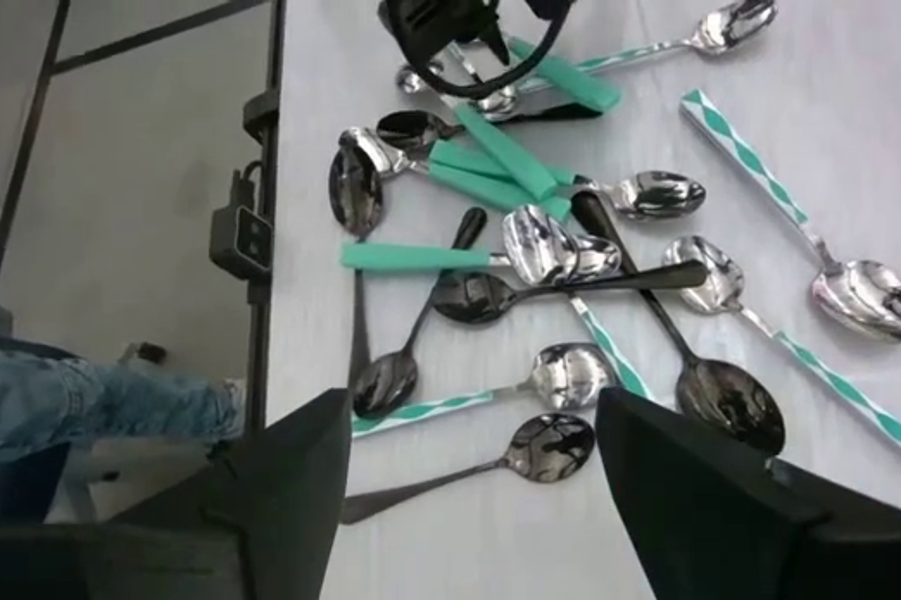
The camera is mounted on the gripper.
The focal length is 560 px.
1. On which side of the teal handle at (889, 425), right or left as the camera sees it, should a brace go so it doesn't tip when the gripper pushes it sideways?
right
2. Is the horizontal gap from the spoon at (713, 299) to the right edge bigger than half the image width?
no
3. To push the spoon at (713, 299) off the farther of the photo's left and right edges, which side of it do I poke, right or left?
right
4. To drag the teal handle at (889, 425) toward the middle of the image, which side of it do you hold, left or right?
left
